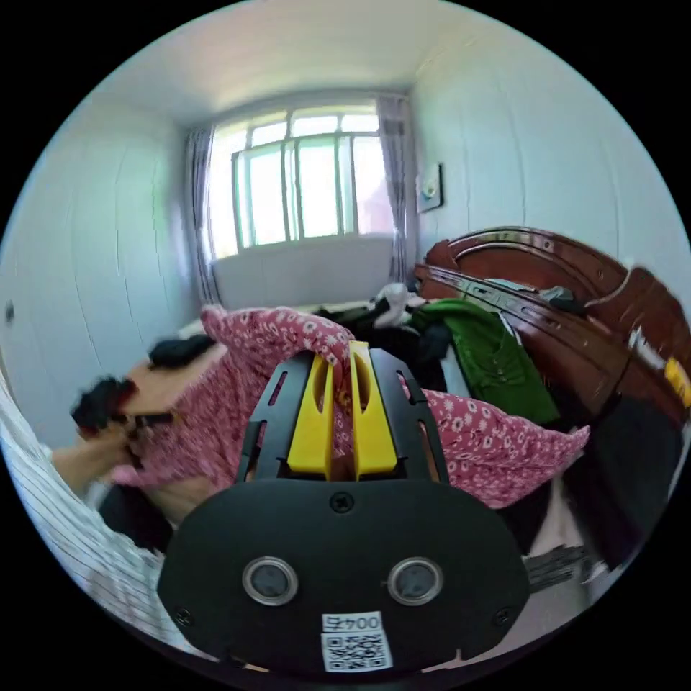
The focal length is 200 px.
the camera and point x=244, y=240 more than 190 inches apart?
nope

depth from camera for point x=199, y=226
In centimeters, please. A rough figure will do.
203

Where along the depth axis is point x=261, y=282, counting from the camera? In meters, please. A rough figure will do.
2.53

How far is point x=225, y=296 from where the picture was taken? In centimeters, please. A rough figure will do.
258

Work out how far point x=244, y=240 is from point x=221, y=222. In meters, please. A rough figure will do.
0.47

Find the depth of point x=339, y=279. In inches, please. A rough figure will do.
101

